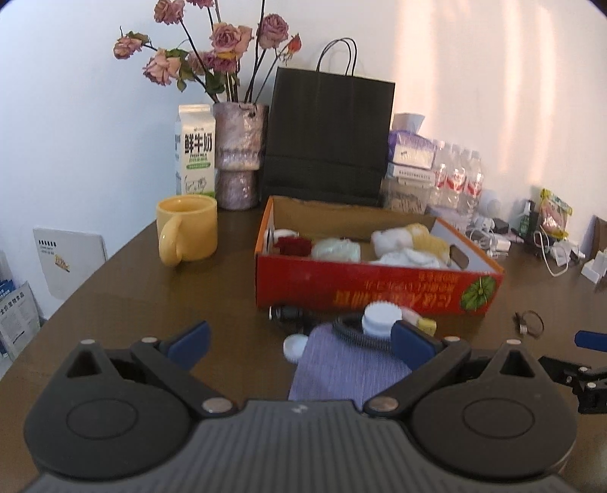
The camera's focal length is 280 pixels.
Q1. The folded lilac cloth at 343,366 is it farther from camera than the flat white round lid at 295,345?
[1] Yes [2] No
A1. 2

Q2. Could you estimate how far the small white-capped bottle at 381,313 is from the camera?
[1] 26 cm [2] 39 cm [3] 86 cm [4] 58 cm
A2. 1

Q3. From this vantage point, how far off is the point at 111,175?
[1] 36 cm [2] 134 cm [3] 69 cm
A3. 3

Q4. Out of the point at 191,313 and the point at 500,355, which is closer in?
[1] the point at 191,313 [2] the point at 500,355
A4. 2

